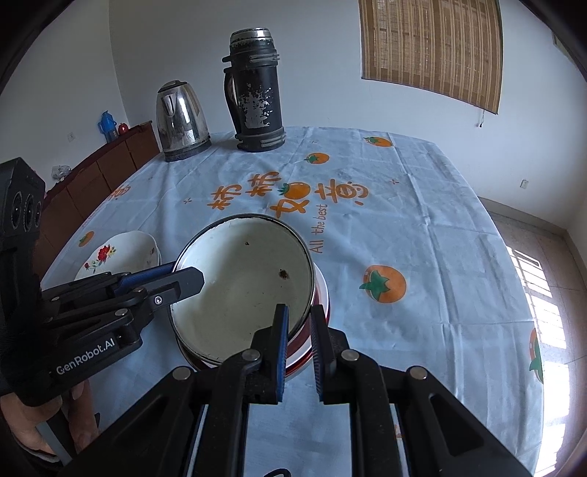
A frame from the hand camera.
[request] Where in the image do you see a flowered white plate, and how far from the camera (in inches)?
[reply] (120, 253), 10.5 in
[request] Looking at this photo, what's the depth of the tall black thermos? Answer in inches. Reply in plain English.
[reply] 16.3 in from the camera.
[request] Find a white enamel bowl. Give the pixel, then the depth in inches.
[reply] (237, 264), 7.1 in
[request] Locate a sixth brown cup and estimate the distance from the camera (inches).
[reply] This image doesn't seem to have a sixth brown cup in it.
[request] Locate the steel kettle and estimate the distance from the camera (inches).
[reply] (181, 121), 19.9 in
